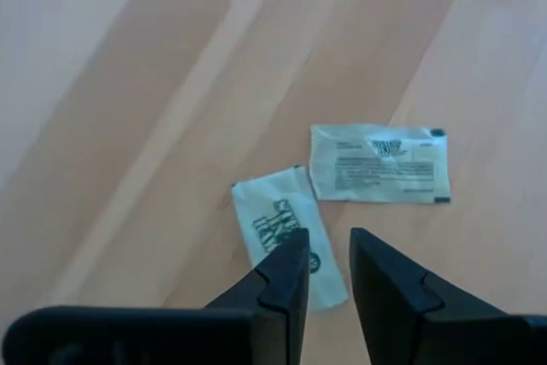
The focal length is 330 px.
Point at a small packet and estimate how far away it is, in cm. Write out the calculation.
Location: (379, 163)
Opposite edges: (310, 161), (447, 164)
Apparent size = √((447 − 310)² + (164 − 161)²) = 137 px
Actual size ≈ 6.0 cm
Depth = focal length × actual size ÷ apparent size = 330 × 6.0 ÷ 137 = 14.5 cm
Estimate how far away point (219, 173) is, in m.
0.145
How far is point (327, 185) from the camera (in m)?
0.143
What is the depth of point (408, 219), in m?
0.141
